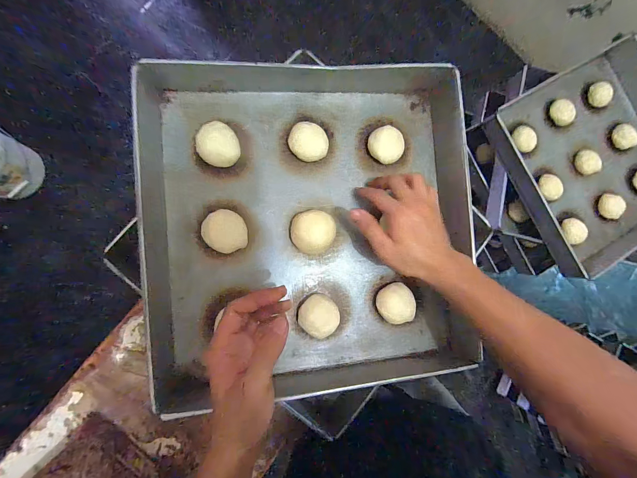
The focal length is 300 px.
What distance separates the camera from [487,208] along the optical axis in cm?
73.2

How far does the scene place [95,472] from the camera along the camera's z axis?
19.98 inches

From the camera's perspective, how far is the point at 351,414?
0.424m

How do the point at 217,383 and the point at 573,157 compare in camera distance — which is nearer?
the point at 217,383

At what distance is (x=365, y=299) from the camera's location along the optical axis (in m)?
0.436

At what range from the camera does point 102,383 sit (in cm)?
52.7

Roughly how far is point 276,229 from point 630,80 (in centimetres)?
95.2

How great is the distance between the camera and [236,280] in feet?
1.334

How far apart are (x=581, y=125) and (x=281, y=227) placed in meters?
0.775

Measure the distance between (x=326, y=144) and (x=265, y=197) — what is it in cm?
11.3

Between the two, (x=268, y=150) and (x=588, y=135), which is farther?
(x=588, y=135)

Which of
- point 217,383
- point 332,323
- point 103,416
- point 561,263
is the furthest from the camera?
point 561,263

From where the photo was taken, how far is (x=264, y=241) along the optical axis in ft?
1.374

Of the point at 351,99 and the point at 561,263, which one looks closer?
the point at 351,99

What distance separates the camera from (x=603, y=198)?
0.703 m

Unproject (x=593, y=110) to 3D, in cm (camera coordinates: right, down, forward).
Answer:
(67.0, -31.3, 72.1)

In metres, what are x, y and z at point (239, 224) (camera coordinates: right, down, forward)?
(-0.105, -0.020, 0.395)

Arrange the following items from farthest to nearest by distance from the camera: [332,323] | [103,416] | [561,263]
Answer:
[561,263]
[103,416]
[332,323]

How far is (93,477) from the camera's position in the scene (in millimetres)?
507

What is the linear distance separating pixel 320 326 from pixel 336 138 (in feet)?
0.881

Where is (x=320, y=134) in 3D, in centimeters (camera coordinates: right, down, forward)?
(0.3, -14.5, 41.1)

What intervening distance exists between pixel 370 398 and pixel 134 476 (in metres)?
0.449

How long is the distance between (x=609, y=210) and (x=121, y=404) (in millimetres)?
1111
